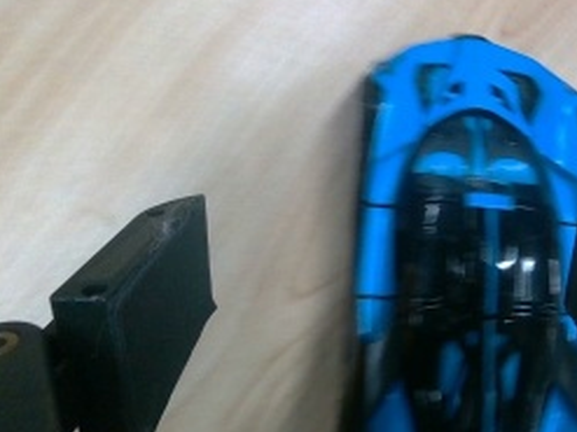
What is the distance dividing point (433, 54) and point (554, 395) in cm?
10.3

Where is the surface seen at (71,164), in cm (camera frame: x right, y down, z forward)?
(-7.0, -1.7, 17.2)

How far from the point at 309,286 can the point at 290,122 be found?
0.055 m

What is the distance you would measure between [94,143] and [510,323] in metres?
0.139

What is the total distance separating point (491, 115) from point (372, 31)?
2.32 inches

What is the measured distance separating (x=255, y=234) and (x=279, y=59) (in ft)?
0.206

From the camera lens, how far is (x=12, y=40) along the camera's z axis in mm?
186

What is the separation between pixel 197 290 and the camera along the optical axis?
97 millimetres

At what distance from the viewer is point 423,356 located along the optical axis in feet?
0.402

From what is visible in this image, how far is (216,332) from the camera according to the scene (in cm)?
15.5

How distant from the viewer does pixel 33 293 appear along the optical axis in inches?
6.39

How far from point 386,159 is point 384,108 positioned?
0.016 metres

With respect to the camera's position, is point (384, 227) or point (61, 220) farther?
point (61, 220)

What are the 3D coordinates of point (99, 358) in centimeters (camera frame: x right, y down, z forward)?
(-2.5, 1.9, 7.0)

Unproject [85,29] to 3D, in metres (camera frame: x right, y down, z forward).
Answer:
(-0.071, -0.066, 0.186)

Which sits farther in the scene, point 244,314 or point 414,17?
point 414,17

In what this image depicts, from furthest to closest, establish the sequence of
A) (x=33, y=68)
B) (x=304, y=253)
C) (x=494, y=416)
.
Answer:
(x=33, y=68), (x=304, y=253), (x=494, y=416)

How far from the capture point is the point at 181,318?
0.293 feet

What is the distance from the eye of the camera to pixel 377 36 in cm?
17.8

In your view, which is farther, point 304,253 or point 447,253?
point 304,253

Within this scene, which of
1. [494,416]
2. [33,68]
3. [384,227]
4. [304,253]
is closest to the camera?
[494,416]

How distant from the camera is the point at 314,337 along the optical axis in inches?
6.02

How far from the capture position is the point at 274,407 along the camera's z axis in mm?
149
